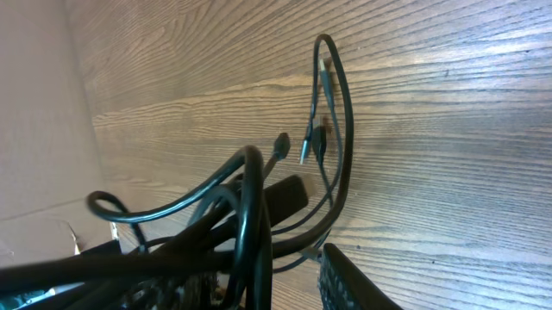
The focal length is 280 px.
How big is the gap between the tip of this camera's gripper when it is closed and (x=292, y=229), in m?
0.280

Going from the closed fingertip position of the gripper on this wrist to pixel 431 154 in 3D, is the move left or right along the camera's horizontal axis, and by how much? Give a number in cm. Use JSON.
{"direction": "right", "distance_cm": 13.8}

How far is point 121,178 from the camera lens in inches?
28.72

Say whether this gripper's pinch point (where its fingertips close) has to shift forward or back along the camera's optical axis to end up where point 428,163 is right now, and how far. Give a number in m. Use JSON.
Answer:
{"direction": "forward", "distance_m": 0.151}

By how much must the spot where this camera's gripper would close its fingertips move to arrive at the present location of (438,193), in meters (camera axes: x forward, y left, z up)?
(0.150, -0.145, 0.000)

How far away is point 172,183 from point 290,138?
1.037 ft

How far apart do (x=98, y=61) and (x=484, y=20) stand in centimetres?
75.7

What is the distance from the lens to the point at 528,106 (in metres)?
0.196

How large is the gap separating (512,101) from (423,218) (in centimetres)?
11.9

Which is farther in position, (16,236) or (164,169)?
(16,236)

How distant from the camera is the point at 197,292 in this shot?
6.4cm

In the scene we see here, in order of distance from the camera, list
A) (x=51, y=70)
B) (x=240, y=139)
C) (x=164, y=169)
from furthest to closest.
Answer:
(x=51, y=70) > (x=164, y=169) > (x=240, y=139)

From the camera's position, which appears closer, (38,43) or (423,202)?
(423,202)

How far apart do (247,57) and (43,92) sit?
67.2 centimetres

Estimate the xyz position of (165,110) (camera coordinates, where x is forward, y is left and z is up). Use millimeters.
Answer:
(515, 200, 79)

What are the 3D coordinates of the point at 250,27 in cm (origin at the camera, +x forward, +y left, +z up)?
(34.4, 2.9, 15.6)

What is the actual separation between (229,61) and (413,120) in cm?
24.5

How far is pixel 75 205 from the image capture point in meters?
0.771

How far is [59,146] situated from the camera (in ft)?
2.435

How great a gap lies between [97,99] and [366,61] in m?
0.717

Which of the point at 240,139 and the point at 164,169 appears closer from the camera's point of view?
the point at 240,139

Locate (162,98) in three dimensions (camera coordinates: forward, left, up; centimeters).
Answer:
(51.4, 20.4, 10.1)

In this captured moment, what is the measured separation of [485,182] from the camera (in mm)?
221

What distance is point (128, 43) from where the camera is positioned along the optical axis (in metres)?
0.558

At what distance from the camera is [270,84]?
34.2 centimetres

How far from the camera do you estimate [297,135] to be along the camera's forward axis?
0.331 metres

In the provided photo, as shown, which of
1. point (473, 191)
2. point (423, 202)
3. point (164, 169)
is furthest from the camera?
point (164, 169)
